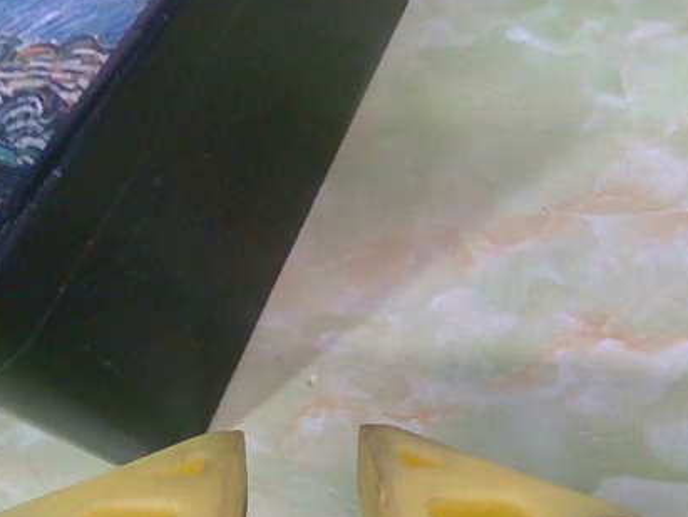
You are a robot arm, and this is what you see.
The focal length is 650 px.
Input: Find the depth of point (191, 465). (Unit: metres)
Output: 0.080
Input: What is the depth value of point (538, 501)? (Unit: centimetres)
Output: 7.3
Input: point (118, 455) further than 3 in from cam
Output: Yep
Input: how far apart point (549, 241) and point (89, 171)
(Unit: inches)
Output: 4.3
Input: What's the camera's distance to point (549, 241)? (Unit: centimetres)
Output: 16.2
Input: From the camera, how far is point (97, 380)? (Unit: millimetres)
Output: 116
